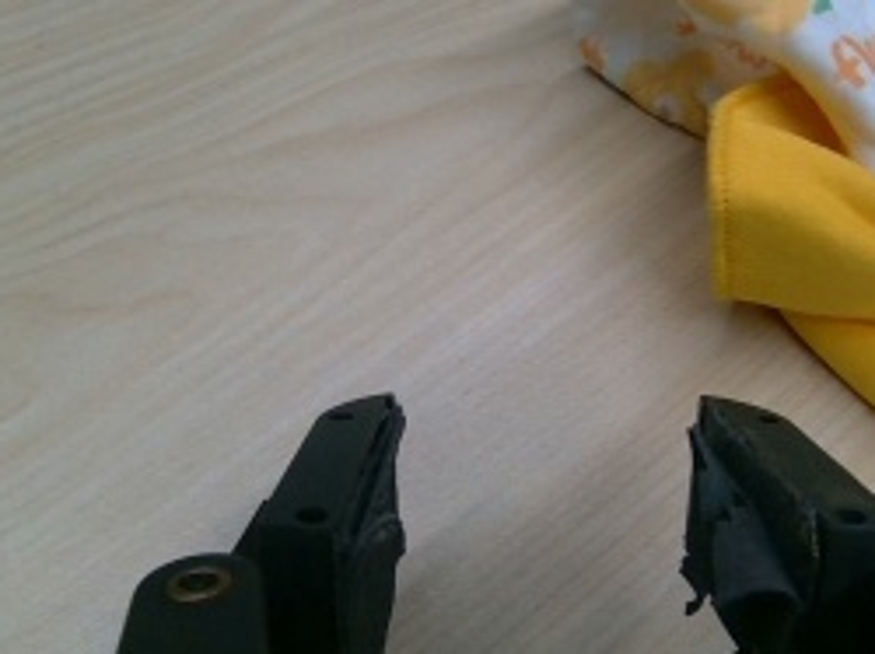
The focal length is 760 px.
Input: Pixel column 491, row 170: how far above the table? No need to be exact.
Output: 0cm
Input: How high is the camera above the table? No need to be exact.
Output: 12cm
